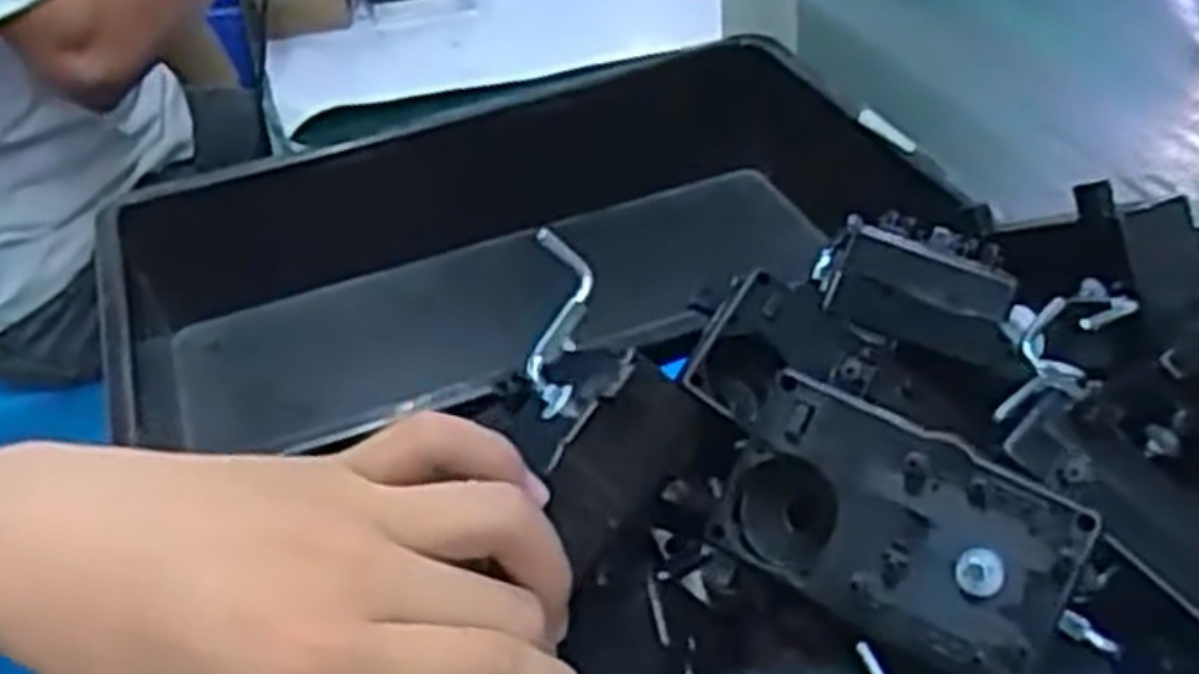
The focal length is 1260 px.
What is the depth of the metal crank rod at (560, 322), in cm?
41.6
